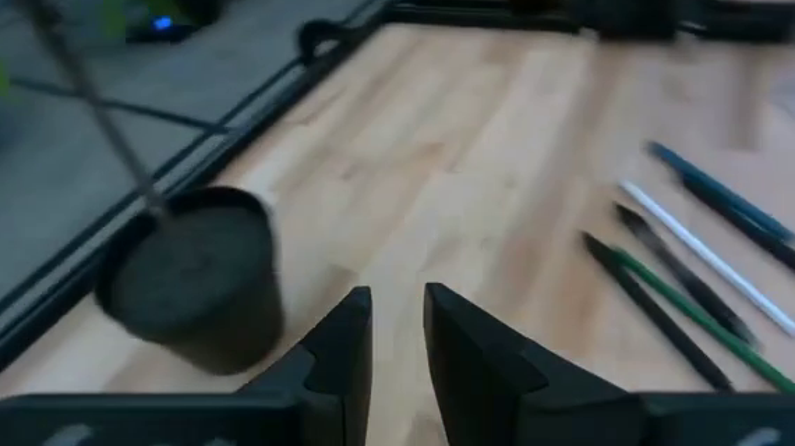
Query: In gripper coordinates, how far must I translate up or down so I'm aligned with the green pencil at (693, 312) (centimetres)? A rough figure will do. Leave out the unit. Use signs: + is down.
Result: 10
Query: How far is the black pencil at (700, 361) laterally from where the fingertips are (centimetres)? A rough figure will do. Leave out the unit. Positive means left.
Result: -21
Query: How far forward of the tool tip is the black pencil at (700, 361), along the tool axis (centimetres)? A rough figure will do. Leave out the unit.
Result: 14
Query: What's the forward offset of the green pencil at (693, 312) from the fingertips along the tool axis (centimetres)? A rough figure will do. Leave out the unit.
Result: 17
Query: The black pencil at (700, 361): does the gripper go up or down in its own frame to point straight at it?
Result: down
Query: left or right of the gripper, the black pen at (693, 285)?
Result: right
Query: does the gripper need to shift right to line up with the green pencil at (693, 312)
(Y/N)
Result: Y
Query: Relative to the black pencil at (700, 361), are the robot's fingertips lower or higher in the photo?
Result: higher
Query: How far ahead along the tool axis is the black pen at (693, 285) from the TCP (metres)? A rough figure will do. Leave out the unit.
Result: 0.19
